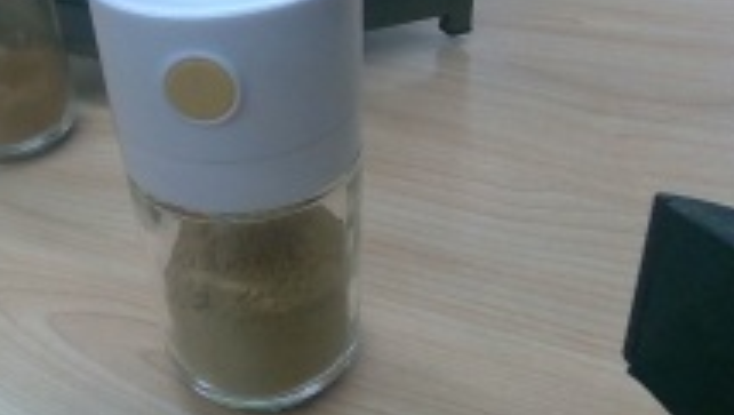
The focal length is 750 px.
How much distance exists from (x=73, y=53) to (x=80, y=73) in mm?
22

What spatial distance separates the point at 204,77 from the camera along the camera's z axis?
0.491ft

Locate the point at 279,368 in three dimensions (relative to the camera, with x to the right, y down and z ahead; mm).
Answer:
(-25, 46, 213)

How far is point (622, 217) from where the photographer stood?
30.7 cm

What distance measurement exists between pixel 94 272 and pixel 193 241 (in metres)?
0.111

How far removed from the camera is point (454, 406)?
0.235 meters

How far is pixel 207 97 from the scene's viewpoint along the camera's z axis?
15.3cm

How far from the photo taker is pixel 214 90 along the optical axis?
152 mm

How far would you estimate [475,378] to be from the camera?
0.798ft

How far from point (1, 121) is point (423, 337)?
0.207m

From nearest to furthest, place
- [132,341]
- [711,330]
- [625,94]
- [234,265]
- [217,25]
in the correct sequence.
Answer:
1. [711,330]
2. [217,25]
3. [234,265]
4. [132,341]
5. [625,94]

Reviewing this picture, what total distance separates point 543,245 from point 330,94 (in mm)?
151

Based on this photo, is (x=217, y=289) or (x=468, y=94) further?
(x=468, y=94)

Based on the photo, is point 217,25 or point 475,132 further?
point 475,132

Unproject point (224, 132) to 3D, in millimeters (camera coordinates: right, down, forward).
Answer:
(-31, -16, 158)

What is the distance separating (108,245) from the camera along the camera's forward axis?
286 millimetres

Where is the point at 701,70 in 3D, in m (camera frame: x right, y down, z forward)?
(0.159, -0.068, 0.396)

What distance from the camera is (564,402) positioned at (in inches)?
9.40

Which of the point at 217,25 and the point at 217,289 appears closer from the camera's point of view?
the point at 217,25

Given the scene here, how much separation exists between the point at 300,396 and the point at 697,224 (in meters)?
0.151

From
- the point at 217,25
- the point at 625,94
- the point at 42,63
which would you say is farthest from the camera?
the point at 625,94

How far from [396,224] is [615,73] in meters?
0.161

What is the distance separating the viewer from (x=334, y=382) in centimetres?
23.9
